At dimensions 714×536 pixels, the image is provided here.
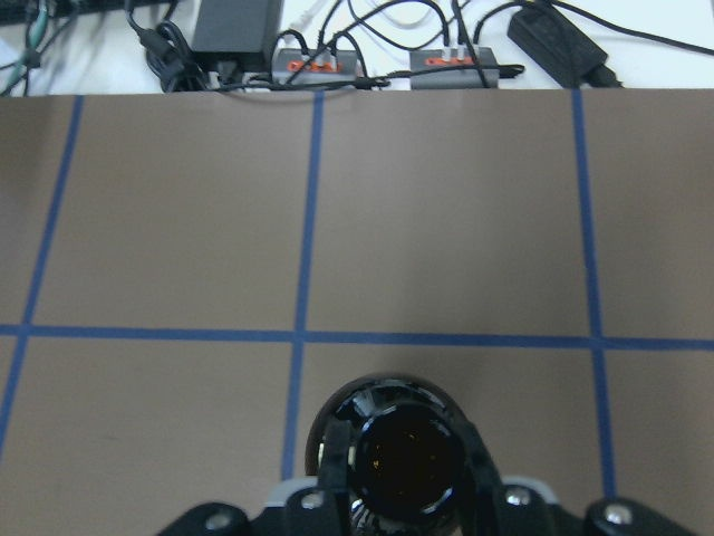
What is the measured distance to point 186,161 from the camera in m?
0.482

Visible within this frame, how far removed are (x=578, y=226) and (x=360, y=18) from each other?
1.151 feet

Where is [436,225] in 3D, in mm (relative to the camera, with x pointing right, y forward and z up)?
(65, 449, 36)

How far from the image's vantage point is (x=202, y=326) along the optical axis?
43.5cm

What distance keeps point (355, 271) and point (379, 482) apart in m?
0.294

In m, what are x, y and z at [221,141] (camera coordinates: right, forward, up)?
(-0.132, 0.485, 0.118)

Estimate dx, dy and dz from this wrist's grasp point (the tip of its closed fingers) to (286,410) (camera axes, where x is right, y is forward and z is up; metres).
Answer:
(-0.072, 0.251, -0.056)

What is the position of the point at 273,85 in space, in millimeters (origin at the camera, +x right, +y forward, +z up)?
(-88, 515, 181)

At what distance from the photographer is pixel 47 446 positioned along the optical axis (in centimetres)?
41.3

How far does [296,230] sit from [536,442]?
26.1 cm

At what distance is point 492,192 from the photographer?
0.455 metres

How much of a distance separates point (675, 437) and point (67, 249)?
20.77 inches

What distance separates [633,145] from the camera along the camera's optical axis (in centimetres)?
46.0

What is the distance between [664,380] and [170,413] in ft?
1.286

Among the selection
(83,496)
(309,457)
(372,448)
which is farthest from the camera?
(83,496)

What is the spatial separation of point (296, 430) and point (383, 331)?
0.343ft

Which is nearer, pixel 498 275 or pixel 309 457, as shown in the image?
pixel 309 457

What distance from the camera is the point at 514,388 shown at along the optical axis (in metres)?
0.406

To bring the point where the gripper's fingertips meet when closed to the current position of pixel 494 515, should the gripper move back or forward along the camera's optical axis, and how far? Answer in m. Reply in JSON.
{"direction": "back", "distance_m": 0.049}

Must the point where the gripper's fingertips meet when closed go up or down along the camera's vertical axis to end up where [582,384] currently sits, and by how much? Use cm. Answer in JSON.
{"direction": "down", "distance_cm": 3.4}

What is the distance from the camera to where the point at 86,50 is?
625mm

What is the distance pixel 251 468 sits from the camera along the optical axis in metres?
0.400

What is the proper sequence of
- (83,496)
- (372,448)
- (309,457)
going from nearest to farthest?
(372,448), (309,457), (83,496)

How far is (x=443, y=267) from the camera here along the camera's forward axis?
438 millimetres

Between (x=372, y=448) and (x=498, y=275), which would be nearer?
(x=372, y=448)

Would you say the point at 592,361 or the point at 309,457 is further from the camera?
the point at 592,361

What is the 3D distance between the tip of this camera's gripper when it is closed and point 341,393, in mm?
40
